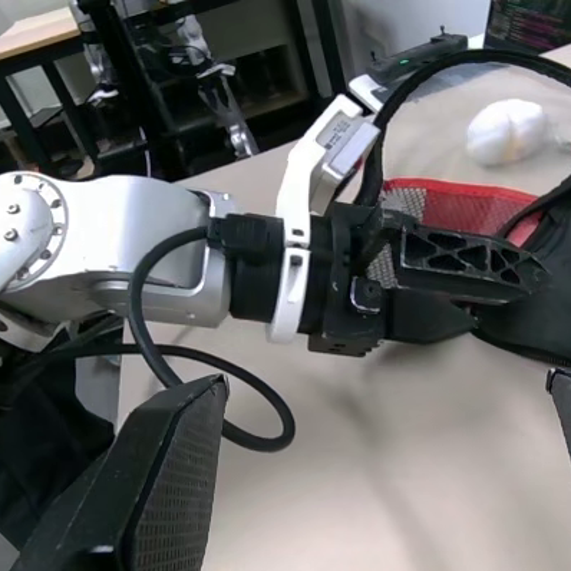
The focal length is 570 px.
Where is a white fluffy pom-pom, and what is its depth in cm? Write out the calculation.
Position in the image: (507, 132)
Edge pixels: (468, 132), (547, 132)
Apparent span = 547 - 468 = 79 px
Actual span ≈ 5.8 cm
Depth = focal length * actual span / apparent span = 570 * 5.8 / 79 = 41.8 cm
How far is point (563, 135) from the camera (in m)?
0.45
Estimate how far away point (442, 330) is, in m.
0.30
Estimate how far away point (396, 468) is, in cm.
27.2
